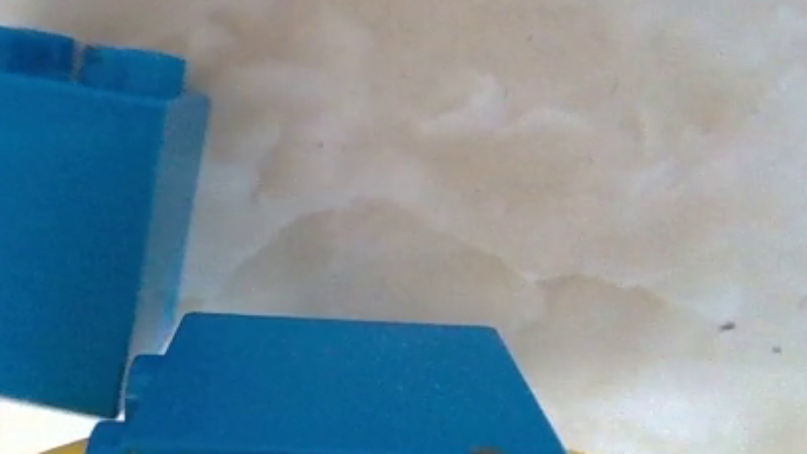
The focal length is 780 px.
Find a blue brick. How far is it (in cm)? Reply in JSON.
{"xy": [42, 165], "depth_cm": 8.8}
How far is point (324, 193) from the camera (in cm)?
11.8
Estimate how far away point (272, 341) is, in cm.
9.1
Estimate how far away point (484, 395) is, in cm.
7.9
